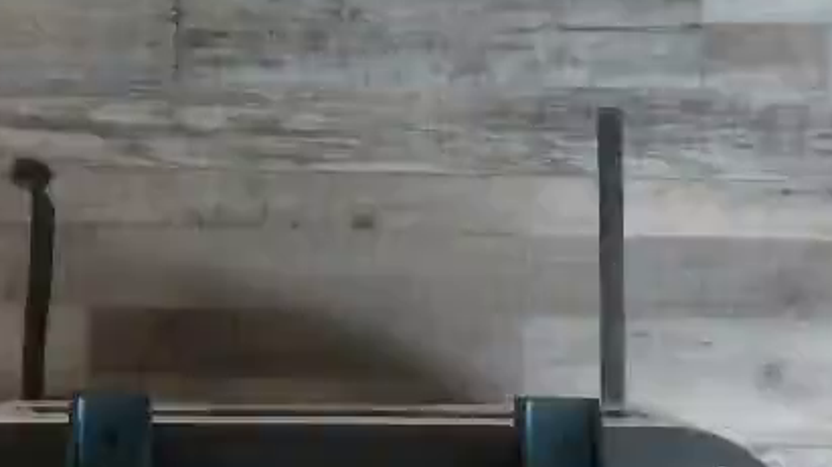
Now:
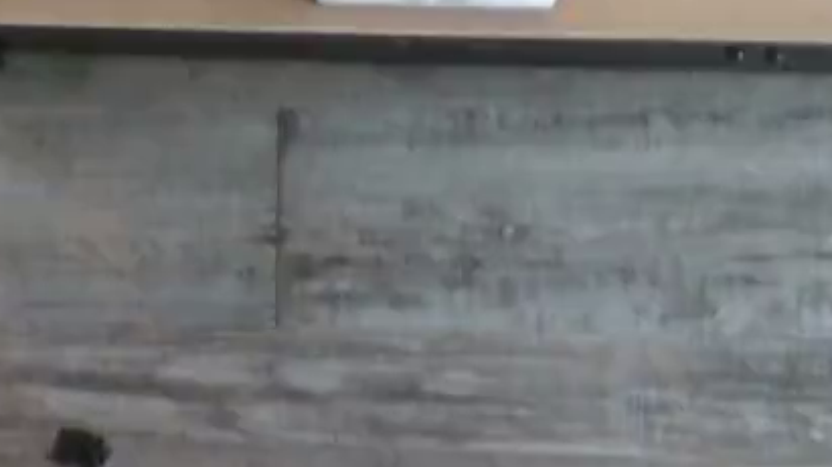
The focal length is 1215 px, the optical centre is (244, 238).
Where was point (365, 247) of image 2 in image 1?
[241, 24]
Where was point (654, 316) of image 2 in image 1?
[446, 73]
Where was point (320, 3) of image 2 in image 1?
out of view
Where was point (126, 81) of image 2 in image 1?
out of view
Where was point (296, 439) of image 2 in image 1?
[190, 163]
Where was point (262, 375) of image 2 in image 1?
[165, 117]
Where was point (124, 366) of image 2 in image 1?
[63, 112]
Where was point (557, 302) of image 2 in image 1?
[378, 63]
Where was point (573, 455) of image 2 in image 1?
[387, 172]
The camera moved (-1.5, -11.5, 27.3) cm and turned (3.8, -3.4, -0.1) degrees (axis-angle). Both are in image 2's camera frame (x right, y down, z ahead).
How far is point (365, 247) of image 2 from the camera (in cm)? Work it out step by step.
In image 1: (241, 24)
Lens distortion: small
Corrected for the turn = (241, 24) rotated by (-3.8, 3.4, 0.1) degrees = (313, 106)
Disparity in y = 106 - 247 = -141 px
Pixels from centre = 106 - 238 = -132 px
Depth = (focal length * move down - pixels from centre * move ahead) / disparity = (1215 * (-11.5) - (-132) * 27.3) / (-141) = (-13972.5 - (-3603.6)) / (-141) = -10368.9 / (-141) = 73.5 cm
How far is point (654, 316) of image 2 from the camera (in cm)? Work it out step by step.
In image 1: (446, 73)
Lens distortion: small
Corrected for the turn = (446, 73) rotated by (-3.8, 3.4, 0.1) degrees = (520, 153)
Disparity in y = 153 - 316 = -163 px
Pixels from centre = 153 - 238 = -85 px
Depth = (focal length * move down - pixels from centre * move ahead) / disparity = (1215 * (-11.5) - (-85) * 27.3) / (-163) = (-13972.5 - (-2320.5)) / (-163) = -11652 / (-163) = 71.5 cm
